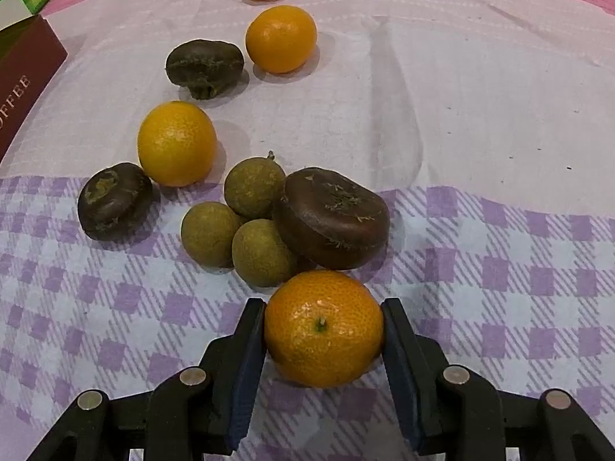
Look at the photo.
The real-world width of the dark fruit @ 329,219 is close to 1.5 inches.
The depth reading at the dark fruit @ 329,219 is 4.4 inches.
